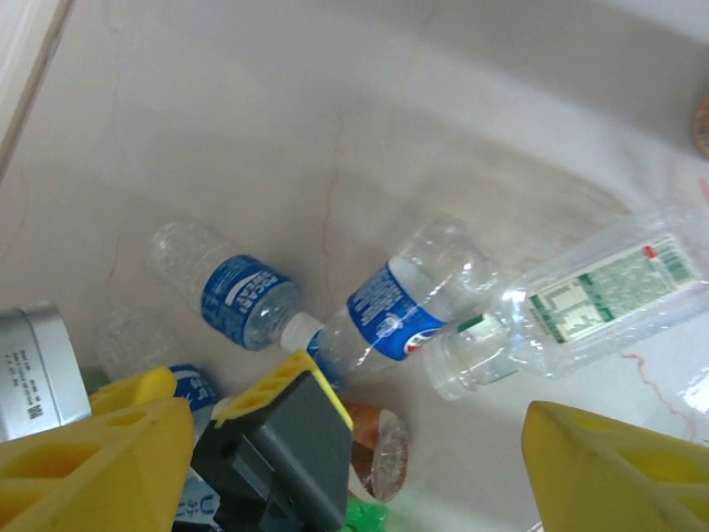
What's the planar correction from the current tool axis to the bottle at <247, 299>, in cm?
left 7.7cm, then down 8.7cm

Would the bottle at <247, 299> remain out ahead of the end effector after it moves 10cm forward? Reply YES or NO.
YES

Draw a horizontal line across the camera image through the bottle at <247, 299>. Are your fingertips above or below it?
below

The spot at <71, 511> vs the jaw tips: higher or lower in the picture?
lower

